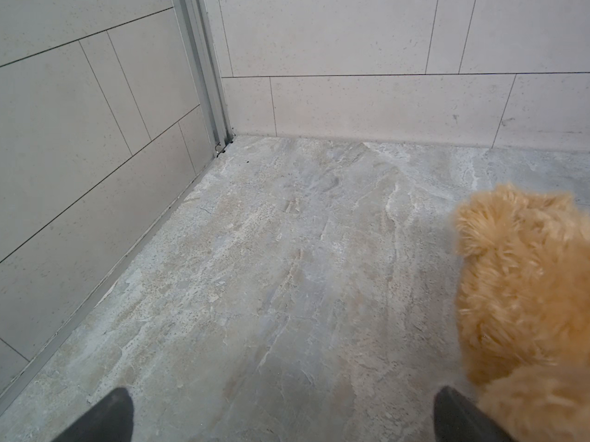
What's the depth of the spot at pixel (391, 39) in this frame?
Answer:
The spot at pixel (391, 39) sits about 38.9 centimetres away.
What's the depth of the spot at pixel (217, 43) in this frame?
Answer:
The spot at pixel (217, 43) sits about 45.3 centimetres away.
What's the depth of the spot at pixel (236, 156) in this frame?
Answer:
The spot at pixel (236, 156) sits about 43.6 centimetres away.
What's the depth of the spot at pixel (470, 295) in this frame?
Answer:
The spot at pixel (470, 295) sits about 15.2 centimetres away.
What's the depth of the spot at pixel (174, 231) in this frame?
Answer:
The spot at pixel (174, 231) sits about 33.1 centimetres away.
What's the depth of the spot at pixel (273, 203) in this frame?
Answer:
The spot at pixel (273, 203) sits about 35.2 centimetres away.
